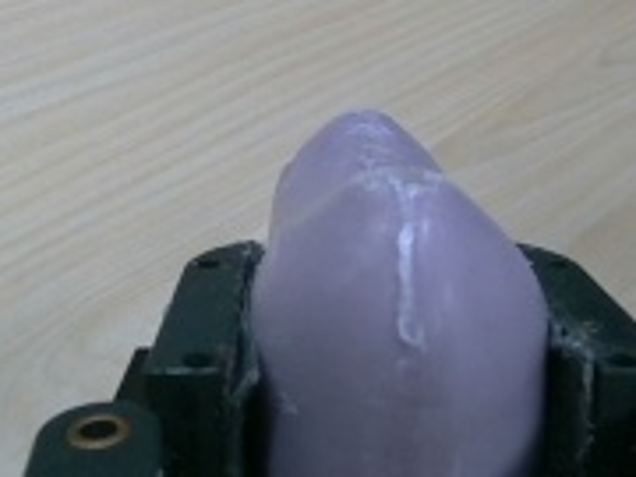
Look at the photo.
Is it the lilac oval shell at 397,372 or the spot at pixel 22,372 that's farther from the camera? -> spot at pixel 22,372
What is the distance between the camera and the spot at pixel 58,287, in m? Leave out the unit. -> 0.257
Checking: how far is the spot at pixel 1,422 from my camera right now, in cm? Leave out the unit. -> 22.4
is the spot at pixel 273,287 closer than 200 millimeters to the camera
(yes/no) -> yes
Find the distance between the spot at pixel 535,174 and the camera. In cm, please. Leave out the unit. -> 34.4
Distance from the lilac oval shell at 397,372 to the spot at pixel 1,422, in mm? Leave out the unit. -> 188
